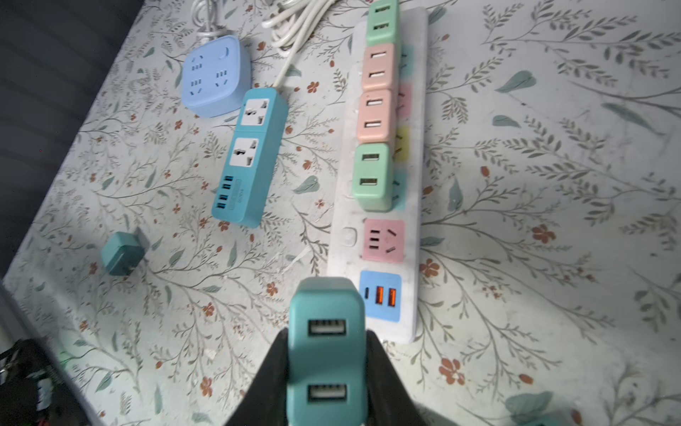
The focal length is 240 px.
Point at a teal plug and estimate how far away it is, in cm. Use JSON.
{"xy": [326, 350], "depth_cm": 7.6}
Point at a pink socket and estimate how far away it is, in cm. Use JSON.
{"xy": [384, 240], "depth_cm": 20.4}
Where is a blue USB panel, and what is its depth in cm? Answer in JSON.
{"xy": [380, 295], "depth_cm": 19.5}
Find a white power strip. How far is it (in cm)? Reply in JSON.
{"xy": [344, 214], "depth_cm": 22.2}
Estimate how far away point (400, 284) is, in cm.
19.1
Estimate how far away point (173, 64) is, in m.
0.431
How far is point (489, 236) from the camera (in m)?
0.204
